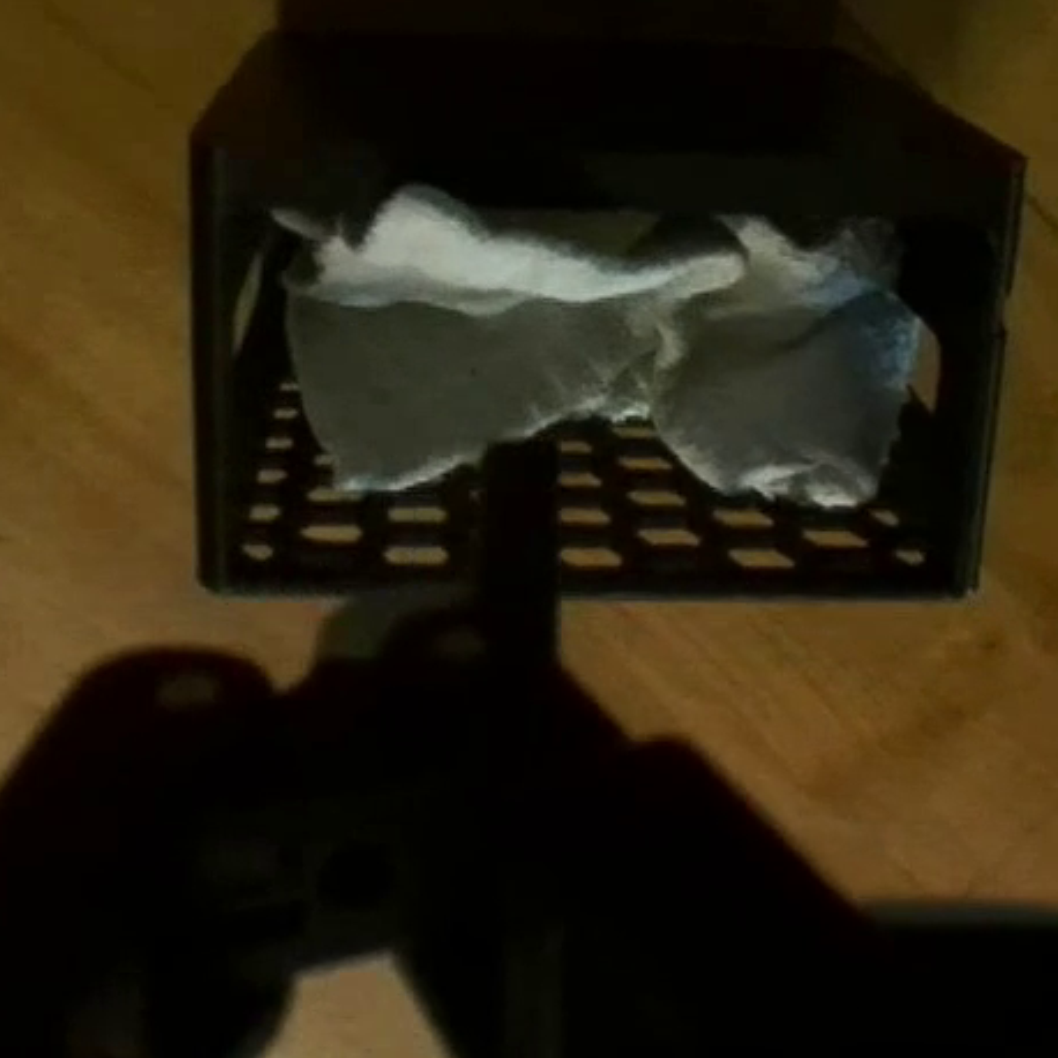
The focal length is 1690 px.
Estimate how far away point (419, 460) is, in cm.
29.7
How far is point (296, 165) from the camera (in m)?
0.266
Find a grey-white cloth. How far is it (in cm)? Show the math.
Pixel: (483, 326)
Edge pixels: (290, 334), (916, 356)
Size in the image = √((916 - 290)² + (356 - 334)²) = 626 px
True size ≈ 11.4 cm
Distance from the camera = focal length · true size / size in the image = 1690 · 11.4 / 626 = 30.8 cm
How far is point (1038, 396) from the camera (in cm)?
43.2
